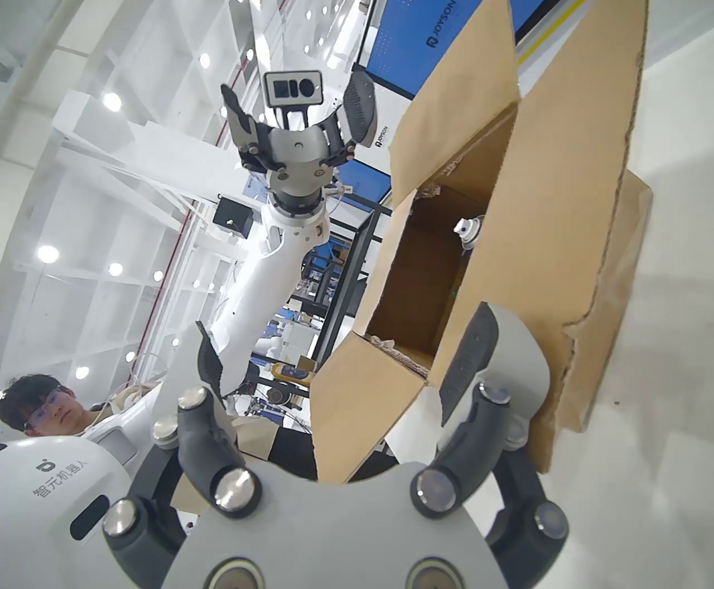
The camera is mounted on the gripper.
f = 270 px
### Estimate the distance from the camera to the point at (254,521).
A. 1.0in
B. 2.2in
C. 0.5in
B.

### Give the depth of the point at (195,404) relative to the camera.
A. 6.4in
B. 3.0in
B.

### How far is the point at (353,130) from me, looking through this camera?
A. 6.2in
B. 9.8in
B.

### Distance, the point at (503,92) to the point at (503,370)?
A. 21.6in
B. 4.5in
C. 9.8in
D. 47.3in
C.

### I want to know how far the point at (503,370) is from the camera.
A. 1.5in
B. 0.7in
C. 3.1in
C.

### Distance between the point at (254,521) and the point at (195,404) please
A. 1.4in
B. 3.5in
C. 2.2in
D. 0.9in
A.

